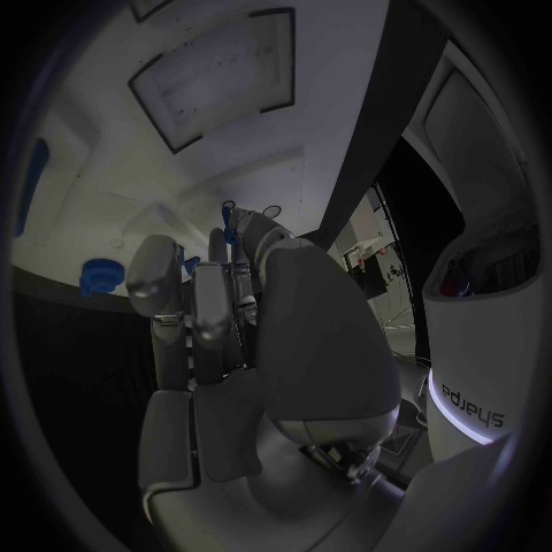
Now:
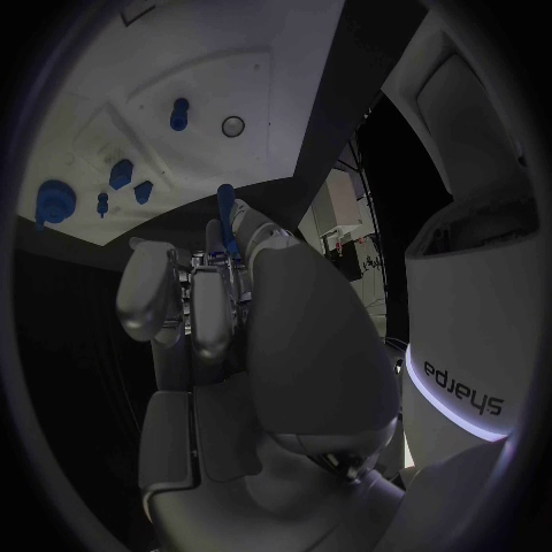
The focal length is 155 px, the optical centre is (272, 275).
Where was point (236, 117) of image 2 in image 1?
[274, 206]
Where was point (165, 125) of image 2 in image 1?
[213, 219]
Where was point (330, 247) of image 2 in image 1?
[352, 264]
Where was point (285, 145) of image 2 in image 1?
[313, 211]
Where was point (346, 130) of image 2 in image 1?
[364, 186]
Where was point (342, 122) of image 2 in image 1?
[360, 182]
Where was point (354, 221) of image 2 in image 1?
[374, 235]
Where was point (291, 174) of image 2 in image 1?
[317, 227]
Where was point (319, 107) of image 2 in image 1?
[341, 178]
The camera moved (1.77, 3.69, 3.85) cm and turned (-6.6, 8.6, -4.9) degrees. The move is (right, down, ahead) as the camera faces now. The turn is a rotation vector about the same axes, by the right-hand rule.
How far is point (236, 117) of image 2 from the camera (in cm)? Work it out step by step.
In image 1: (274, 206)
Lens distortion: too large to triangulate
Depth by eye ≈ 11.1 cm
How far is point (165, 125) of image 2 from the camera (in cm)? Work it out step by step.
In image 1: (213, 219)
Lens distortion: too large to triangulate
Depth by eye ≈ 9.0 cm
